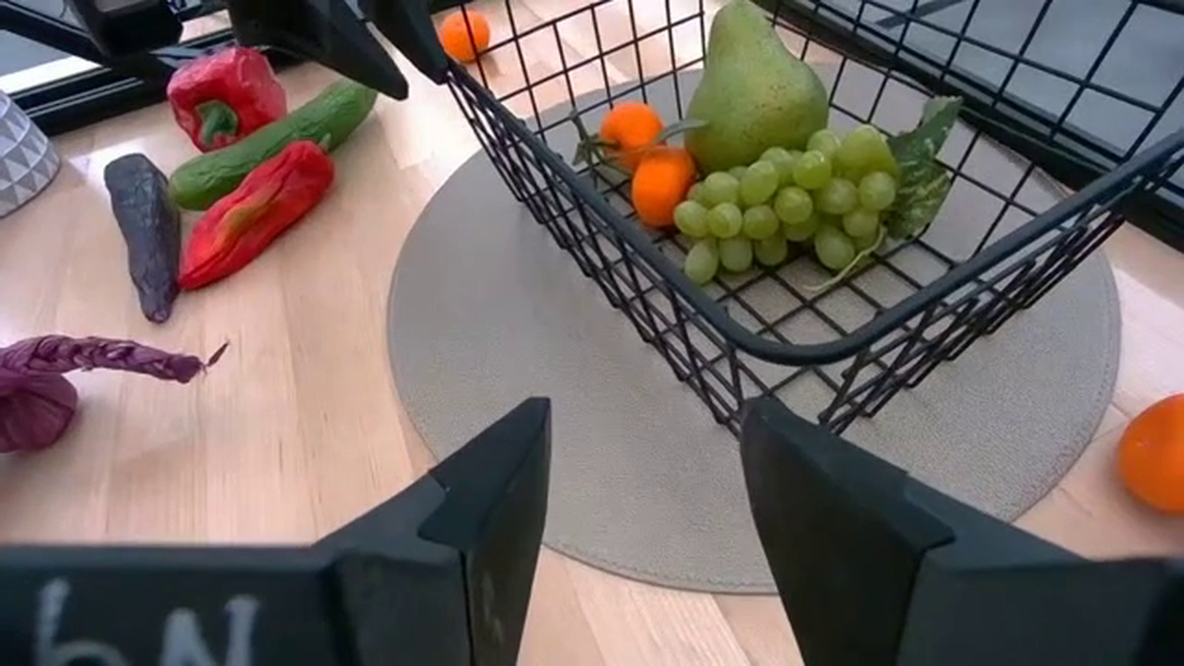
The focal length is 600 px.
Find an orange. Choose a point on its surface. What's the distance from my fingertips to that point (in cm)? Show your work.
Where the fingertips would meet: pixel (655, 437), depth ≈ 10.9 cm
Orange: pixel (1153, 437), depth ≈ 20.2 cm
Ahead = object depth − fingertip depth = 20.2 − 10.9 = 9.3 cm
Right of the fingertips ≈ 18.0 cm
Down from the fingertips ≈ 1.6 cm
Straight-line distance = √(ahead² + right² + down²) = √(9.3² + 18.0² + 1.6²) = 20.3 cm
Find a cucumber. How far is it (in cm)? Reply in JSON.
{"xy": [335, 111], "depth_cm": 42.9}
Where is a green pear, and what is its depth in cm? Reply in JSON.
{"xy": [763, 108], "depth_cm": 28.3}
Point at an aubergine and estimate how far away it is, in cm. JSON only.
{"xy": [145, 211], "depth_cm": 37.9}
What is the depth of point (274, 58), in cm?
55.5
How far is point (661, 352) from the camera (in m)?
0.280
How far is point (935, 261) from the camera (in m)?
0.288
